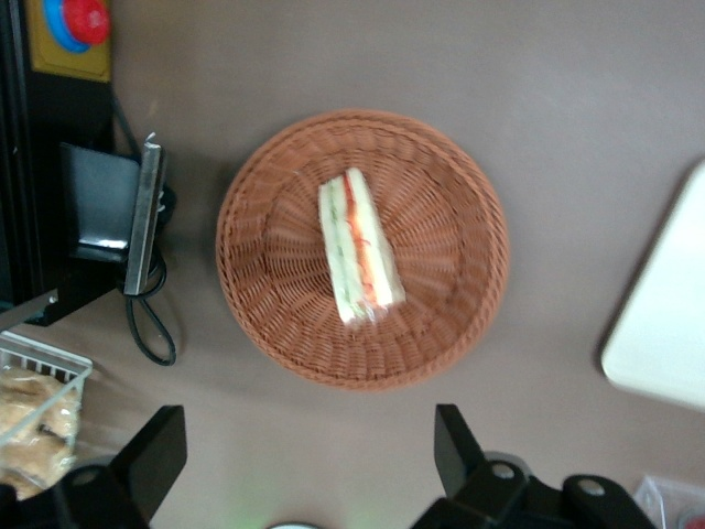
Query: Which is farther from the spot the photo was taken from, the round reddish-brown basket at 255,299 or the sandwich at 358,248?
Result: round reddish-brown basket
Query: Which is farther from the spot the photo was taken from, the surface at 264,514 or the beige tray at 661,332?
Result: surface at 264,514
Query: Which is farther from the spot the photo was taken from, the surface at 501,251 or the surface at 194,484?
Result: surface at 194,484
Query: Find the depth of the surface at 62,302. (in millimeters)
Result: 423
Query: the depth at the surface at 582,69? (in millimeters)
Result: 406
